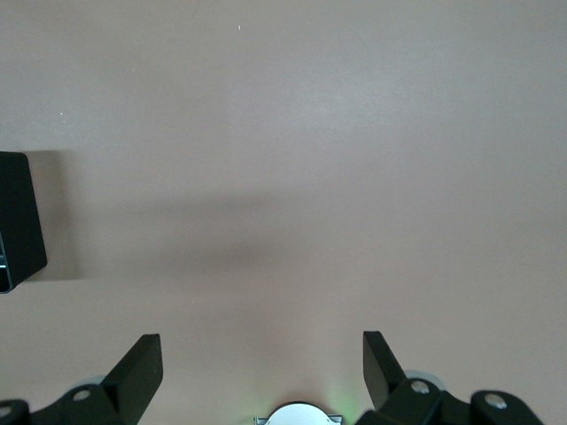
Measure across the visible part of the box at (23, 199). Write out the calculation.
Actual size ≈ 22.6 cm
Edges: (23, 154), (23, 281)
Size in the image = 281 - 154 = 127 px
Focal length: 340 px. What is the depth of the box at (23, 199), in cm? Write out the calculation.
Depth = focal length · actual size / size in the image = 340 · 22.6 / 127 = 60.5 cm
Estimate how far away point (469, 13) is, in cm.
56.4
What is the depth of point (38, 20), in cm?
58.2
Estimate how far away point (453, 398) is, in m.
0.105
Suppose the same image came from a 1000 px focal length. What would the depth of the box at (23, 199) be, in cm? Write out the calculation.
Depth = focal length · actual size / size in the image = 1000 · 22.6 / 127 = 178.0 cm
